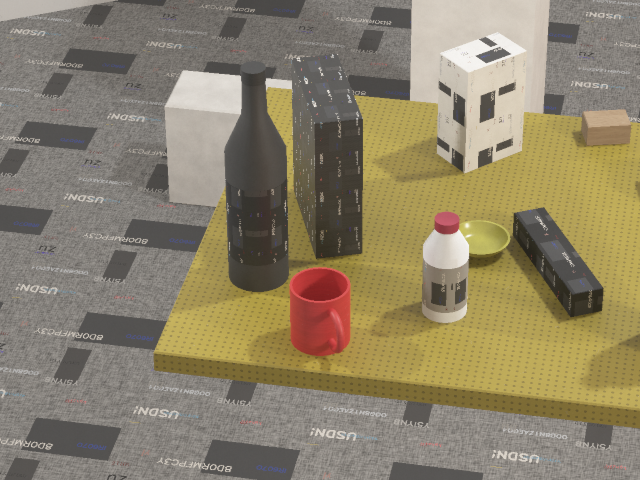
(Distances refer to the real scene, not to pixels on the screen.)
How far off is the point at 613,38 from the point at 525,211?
7.852 feet

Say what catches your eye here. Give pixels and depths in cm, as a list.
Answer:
- block (606, 127): 305.3 cm
- box (558, 262): 277.8 cm

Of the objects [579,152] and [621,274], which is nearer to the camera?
[621,274]

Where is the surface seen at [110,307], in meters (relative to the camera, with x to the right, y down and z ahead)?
(-0.406, 0.131, 4.331)

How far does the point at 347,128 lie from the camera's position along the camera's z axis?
2.748 metres

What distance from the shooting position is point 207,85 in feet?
14.956

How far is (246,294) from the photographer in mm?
2787

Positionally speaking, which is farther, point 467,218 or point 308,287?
point 467,218

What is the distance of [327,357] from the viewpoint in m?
2.680

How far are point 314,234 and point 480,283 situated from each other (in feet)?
0.721

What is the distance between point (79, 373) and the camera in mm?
4161

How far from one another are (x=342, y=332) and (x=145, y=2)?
2.839 meters

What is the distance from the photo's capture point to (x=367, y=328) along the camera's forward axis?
2.727 meters

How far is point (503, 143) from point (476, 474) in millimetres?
1039

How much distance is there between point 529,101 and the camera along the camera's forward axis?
4307 mm

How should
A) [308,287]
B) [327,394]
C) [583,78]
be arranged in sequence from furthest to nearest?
[583,78] → [327,394] → [308,287]

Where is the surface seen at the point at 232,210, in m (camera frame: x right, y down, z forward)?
(-0.107, -0.036, 2.738)

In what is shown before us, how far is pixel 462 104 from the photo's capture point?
9.711ft
